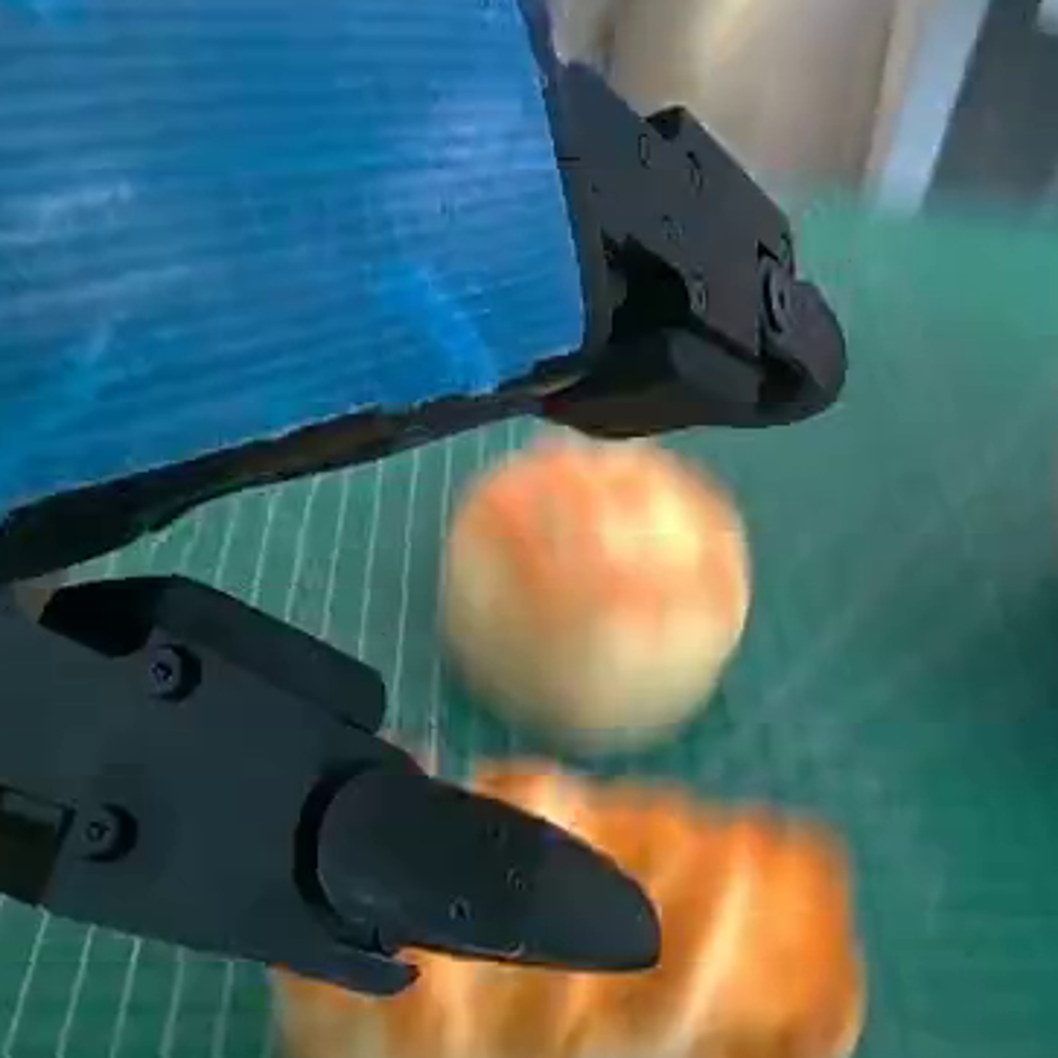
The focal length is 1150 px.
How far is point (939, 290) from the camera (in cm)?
43.2
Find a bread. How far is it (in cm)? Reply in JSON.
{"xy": [598, 563], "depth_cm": 24.5}
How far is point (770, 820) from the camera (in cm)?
26.7
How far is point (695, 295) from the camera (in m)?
0.109
